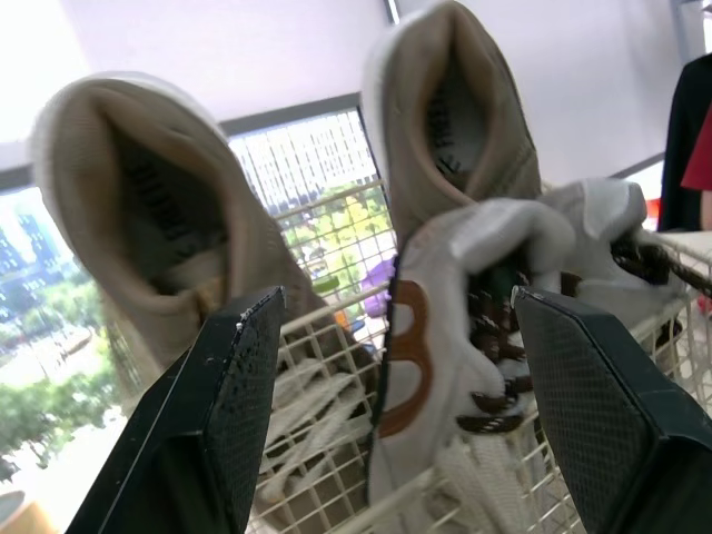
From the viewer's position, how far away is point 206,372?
0.067 meters

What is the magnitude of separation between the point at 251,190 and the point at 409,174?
0.070 m

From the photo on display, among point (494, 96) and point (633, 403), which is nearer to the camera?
point (633, 403)

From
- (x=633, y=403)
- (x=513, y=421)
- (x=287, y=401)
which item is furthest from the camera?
(x=287, y=401)

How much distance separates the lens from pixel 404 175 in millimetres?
199

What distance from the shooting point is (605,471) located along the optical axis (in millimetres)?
67

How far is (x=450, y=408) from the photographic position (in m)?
0.132

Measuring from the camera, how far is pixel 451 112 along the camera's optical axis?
0.200 metres

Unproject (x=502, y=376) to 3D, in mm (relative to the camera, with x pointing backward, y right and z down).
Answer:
(-126, 42, 32)

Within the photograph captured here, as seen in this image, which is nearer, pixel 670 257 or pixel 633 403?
pixel 633 403

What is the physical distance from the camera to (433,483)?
5.56 inches

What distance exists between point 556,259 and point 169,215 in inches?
5.49

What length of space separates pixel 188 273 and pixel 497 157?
0.491ft

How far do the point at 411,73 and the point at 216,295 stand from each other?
123 mm

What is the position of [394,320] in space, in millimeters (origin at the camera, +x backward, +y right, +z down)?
(-164, 13, 21)

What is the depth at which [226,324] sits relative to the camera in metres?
0.076

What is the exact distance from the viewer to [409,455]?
145 mm

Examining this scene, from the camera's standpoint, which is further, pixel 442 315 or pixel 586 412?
pixel 442 315

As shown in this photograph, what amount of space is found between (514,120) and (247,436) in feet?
0.651

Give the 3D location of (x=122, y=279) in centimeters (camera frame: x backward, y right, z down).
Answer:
(-15.0, -8.1, 0.5)

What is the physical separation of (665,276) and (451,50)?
0.123 metres

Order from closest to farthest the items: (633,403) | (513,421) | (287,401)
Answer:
(633,403) < (513,421) < (287,401)

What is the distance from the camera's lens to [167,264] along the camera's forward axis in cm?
16.3
